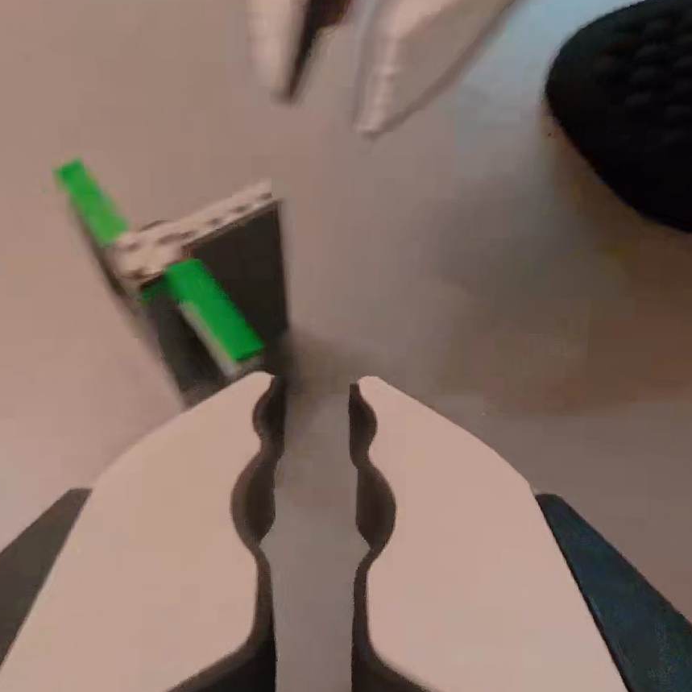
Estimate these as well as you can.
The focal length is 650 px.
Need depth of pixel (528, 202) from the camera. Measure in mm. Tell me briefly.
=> Close to 279 mm.
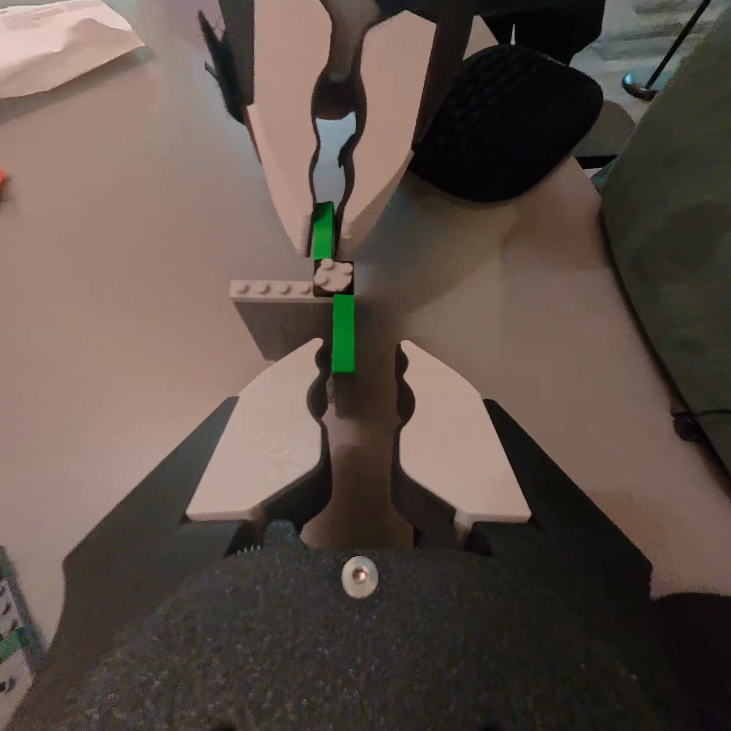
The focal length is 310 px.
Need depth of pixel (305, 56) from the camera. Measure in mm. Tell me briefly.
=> Close to 110 mm.
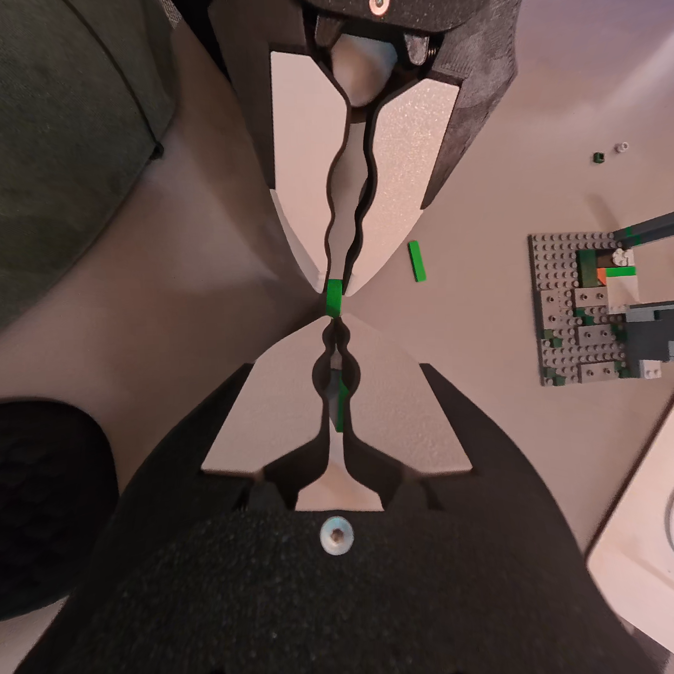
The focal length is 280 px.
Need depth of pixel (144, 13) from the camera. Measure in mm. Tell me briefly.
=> Close to 154 mm.
